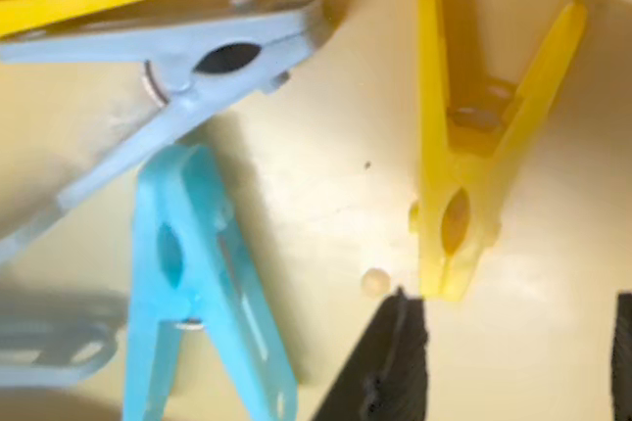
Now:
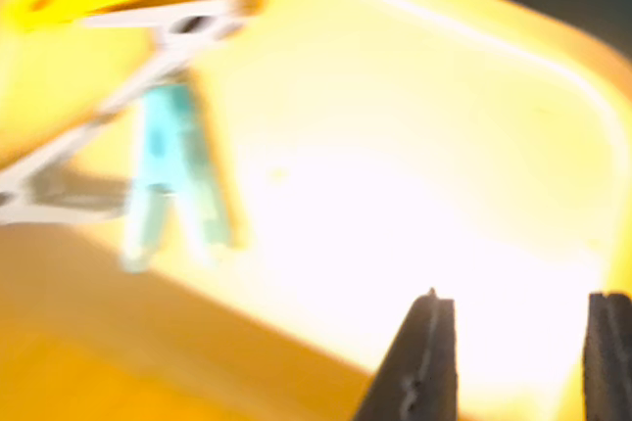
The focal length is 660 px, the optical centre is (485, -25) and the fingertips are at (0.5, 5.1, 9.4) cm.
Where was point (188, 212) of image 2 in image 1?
[229, 351]
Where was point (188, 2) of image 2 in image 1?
[217, 18]
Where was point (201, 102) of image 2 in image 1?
[235, 167]
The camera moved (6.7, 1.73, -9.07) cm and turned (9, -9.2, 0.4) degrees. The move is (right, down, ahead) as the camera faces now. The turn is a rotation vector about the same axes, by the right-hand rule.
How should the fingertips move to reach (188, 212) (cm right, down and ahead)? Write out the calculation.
Match in image 1: (229, 351)
Lens distortion: small
With the camera's turn undone = (229, 351) rotated by (-9, 9.2, -0.4) degrees = (327, 480)
Disparity in y = 480 - 212 = 268 px
Pixels from centre = 480 - (-25) = 505 px
Depth = (focal length · move down - pixels from centre · move ahead) / disparity = (660 · 1.73 - 505 · (-9.07)) / 268 = (1141.8 - (-4580.35)) / 268 = 5722.15 / 268 = 21.4 cm
Right of the camera ≈ -9.6 cm
Down from the camera ≈ 7.2 cm
From the fingertips = (right, down, depth) - fingertips = (-9.6, 7.2, 21.4) - (0.5, 5.1, 9.4) = (-10.1, 2.1, 12.0) cm
Would closing now pinch that exact spot? no
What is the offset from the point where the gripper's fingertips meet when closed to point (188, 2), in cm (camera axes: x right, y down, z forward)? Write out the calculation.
Match in image 1: (217, 18)
Lens distortion: small
With the camera's turn undone = (217, 18) rotated by (-9, 9.2, -0.4) degrees = (330, 121)
Disparity in x = 330 - 188 = 142 px
Pixels from centre = 330 - 485 = -155 px
Depth = (focal length · move right - pixels from centre · move ahead) / disparity = (660 · 6.7 - (-155) · (-9.07)) / 142 = (4422 - 1405.85) / 142 = 3016.15 / 142 = 21.2 cm
Right of the camera = (x - centre x) · depth / focal length = (188 - 485) · 21.2 / 660 = -9.5 cm
Down from the camera = (y - centre y) · depth / focal length = (2 - (-25)) · 21.2 / 660 = 0.9 cm
From the fingertips = (right, down, depth) - fingertips = (-9.5, 0.9, 21.2) - (0.5, 5.1, 9.4) = (-10.0, -4.2, 11.8) cm
Would closing now pinch that exact spot? no
